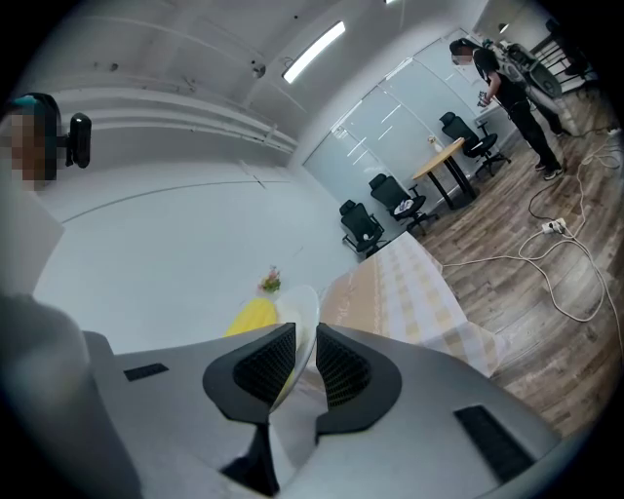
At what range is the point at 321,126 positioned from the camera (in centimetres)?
245.8

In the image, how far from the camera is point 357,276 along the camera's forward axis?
0.748 metres

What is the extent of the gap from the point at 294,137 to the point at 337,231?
2.242 metres

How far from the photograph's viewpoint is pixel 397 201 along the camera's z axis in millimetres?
2284

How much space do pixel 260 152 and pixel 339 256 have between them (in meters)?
2.681

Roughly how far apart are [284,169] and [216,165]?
1.674 m

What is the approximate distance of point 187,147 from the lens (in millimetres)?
1332

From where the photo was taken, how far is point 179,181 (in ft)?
3.359

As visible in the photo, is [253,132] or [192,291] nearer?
[192,291]

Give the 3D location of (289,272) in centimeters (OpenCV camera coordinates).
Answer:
(-18.5, 20.2, 130.8)

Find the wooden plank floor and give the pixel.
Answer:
[516,327]

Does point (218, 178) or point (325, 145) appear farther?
point (325, 145)

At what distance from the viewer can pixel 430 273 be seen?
348 mm

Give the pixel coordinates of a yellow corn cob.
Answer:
[250, 317]

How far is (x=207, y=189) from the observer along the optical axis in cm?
121.0

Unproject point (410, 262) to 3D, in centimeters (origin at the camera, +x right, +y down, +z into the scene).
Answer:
(36.2, 4.5, 46.7)

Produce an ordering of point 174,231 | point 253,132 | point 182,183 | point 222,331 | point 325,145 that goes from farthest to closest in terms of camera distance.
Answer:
1. point 325,145
2. point 253,132
3. point 182,183
4. point 174,231
5. point 222,331

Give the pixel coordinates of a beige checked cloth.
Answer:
(395, 284)

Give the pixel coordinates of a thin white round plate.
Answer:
(305, 309)

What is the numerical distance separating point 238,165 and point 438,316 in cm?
247.2

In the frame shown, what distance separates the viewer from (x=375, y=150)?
228.5 centimetres
